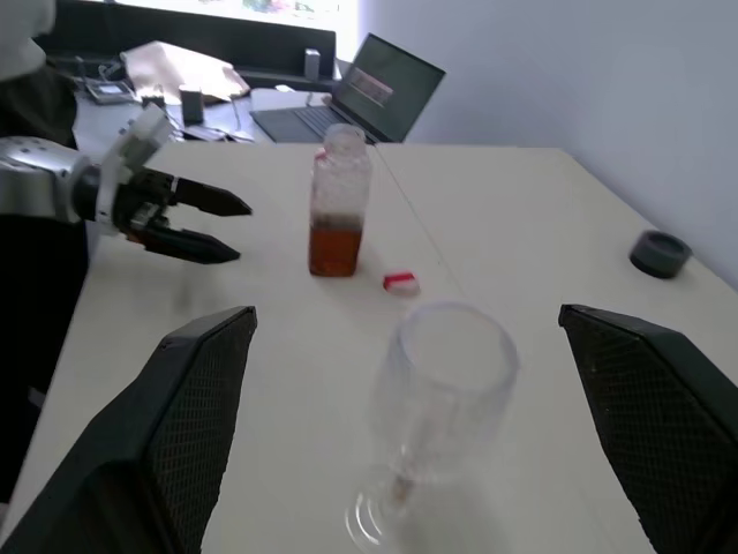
Q: How far is the spot at (400, 488) located from the spot at (95, 184) in centimetres? Round it. Spell it out.
A: thirty-five centimetres
Q: Guess how far the spot at (215, 428) is from the lens. Use centimetres. Round it. Spell it out.
A: eight centimetres
Q: I'm wondering how far the spot at (332, 176) is from the spot at (396, 501). Use centimetres. Round it. Spell it out.
A: twenty-eight centimetres
Q: Please tell me the depth of the spot at (332, 176) as seen from the camera. Use centimetres. Round it. Spell it out.
A: forty-two centimetres
